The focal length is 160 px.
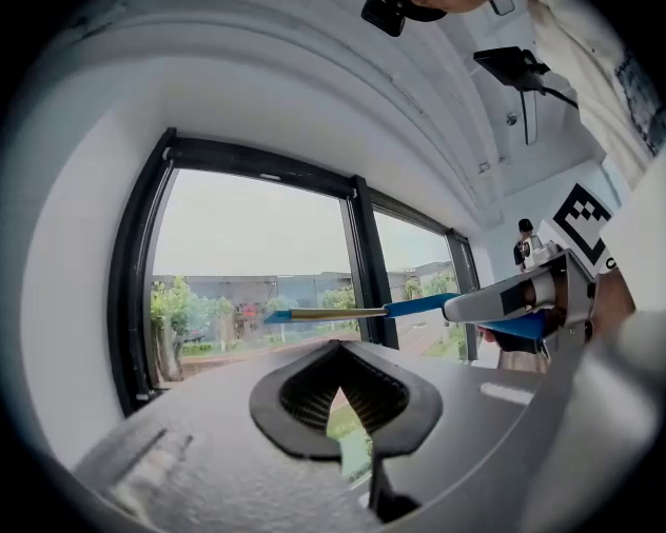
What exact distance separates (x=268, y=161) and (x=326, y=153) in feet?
0.867

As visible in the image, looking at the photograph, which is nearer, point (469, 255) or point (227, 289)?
point (227, 289)

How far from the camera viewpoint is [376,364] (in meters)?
0.073

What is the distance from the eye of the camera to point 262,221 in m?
0.590

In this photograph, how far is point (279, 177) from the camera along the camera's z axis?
56.0cm

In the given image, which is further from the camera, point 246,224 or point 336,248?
point 336,248

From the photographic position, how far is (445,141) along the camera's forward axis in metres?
0.682

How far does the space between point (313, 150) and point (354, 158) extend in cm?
20.5

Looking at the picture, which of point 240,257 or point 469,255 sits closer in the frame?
point 240,257

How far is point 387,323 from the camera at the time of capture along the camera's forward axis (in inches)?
24.97

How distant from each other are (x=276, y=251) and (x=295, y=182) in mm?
295

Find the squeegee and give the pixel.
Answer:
(335,313)

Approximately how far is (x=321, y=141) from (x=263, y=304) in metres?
0.691

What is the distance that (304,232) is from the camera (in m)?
0.680

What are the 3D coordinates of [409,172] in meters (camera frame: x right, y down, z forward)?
(0.444, -0.551, 0.791)

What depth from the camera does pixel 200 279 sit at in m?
0.422

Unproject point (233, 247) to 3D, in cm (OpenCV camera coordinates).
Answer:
(-35.1, -6.8, 50.7)

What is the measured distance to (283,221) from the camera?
64.0cm
